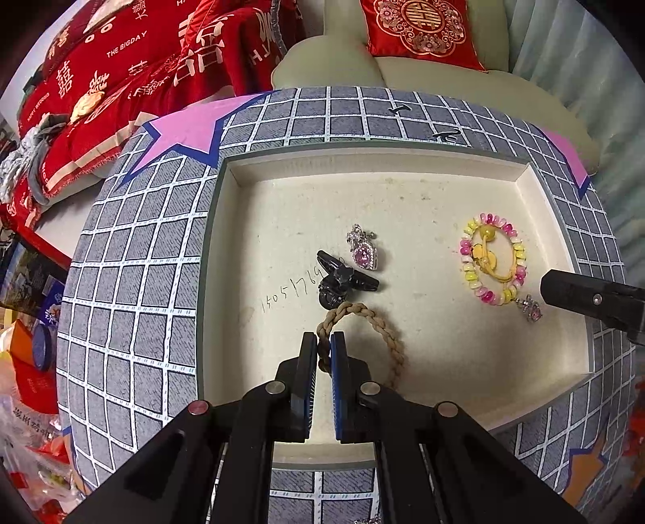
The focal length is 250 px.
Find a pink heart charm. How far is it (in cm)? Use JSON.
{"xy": [365, 252], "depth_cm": 16.0}
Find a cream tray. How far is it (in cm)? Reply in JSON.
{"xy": [403, 202], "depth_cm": 18.5}
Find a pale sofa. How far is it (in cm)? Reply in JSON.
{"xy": [444, 77], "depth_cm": 45.5}
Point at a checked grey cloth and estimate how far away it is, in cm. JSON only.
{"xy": [133, 290], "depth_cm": 17.2}
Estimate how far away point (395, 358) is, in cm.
14.4
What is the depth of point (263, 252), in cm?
17.4
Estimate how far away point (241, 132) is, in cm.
23.0
